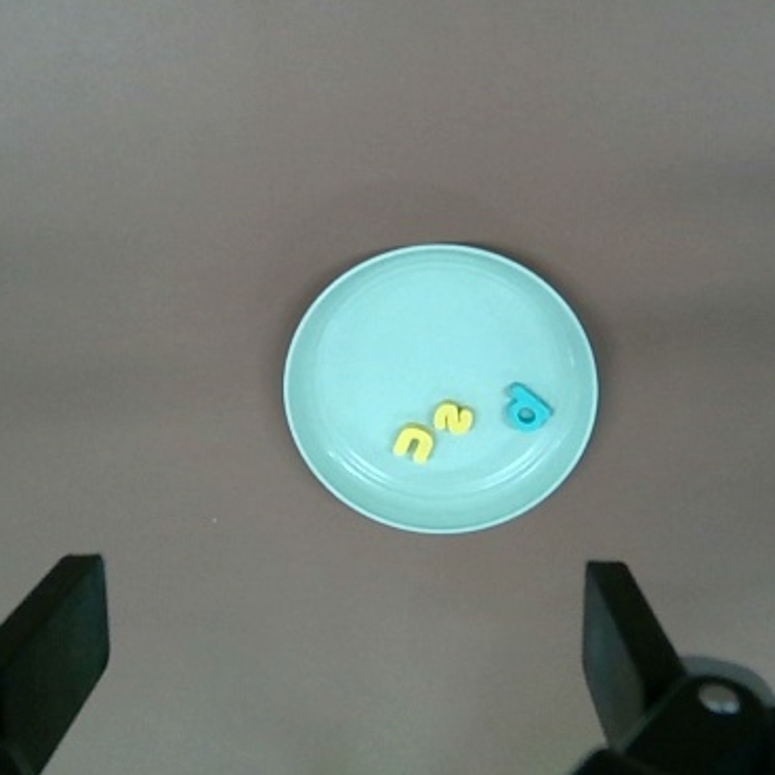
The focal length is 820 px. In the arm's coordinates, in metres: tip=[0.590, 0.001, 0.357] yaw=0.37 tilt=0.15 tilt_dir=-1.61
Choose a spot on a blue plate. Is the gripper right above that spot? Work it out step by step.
Blue plate: at (427, 326)
Going straight down, the gripper lands at: (417, 233)
Offset right in the image ≈ 0.006 m
Offset up in the image ≈ -0.060 m
Image right, in the arm's axes = (cos(yaw), sin(yaw)) = (cos(0.37), sin(0.37)) = (0.932, 0.362)
Image up, in the arm's axes = (-sin(yaw), cos(yaw)) = (-0.362, 0.932)
Move = offset right × image right + offset up × image up = 0.006 × (0.932, 0.362) + (-0.060) × (-0.362, 0.932) = (0.027, -0.054) m
Target = tip + move = (0.590, 0.001) + (0.027, -0.054) = (0.617, -0.053) m
Distance to move = √(0.027² + (-0.054)²) = 0.060 m
Lined up (within 0.02 m)? 0.060 ≥ 0.02, so no
